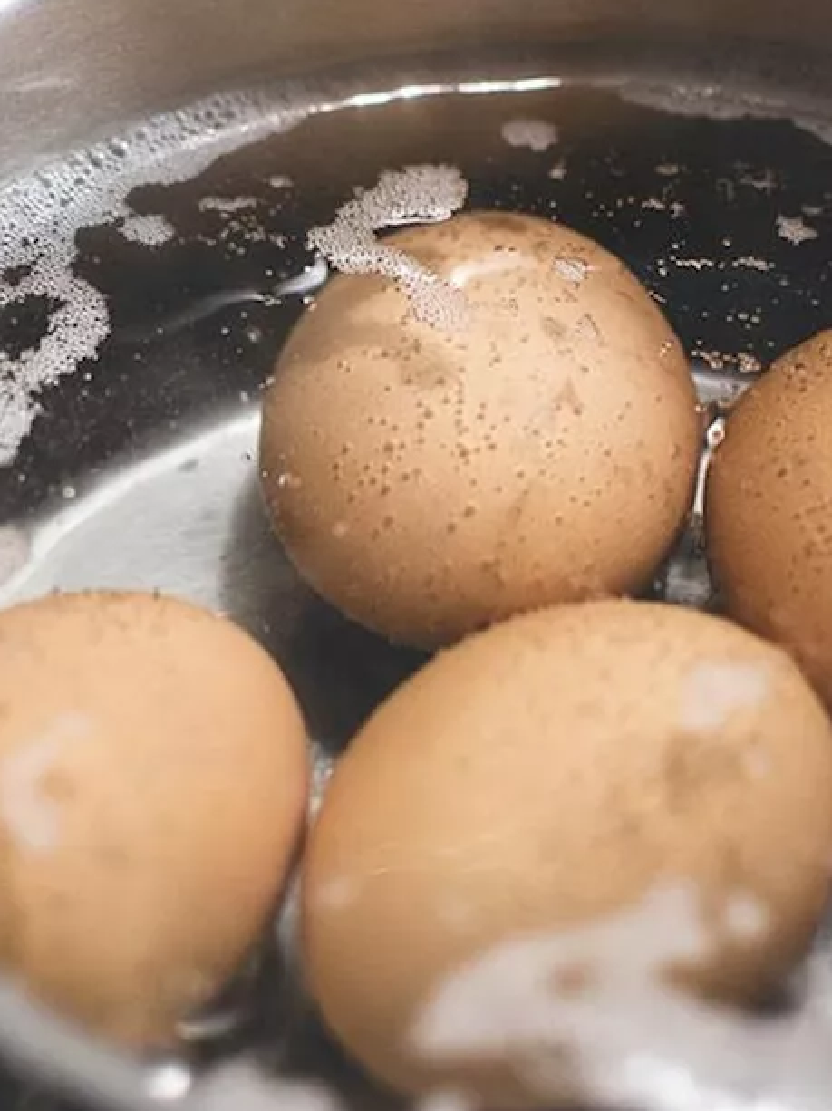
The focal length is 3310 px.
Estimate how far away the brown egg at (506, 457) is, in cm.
31.5
